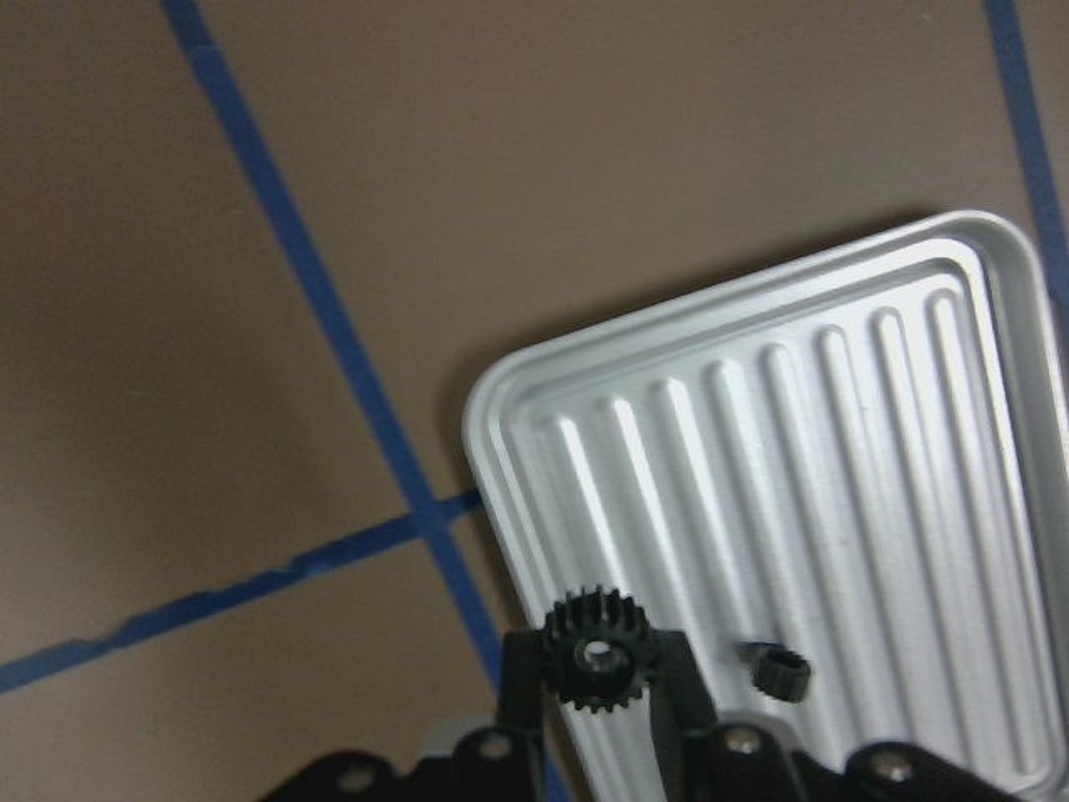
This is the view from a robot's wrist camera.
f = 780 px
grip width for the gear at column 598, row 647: 0.021 metres
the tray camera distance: 0.282 metres
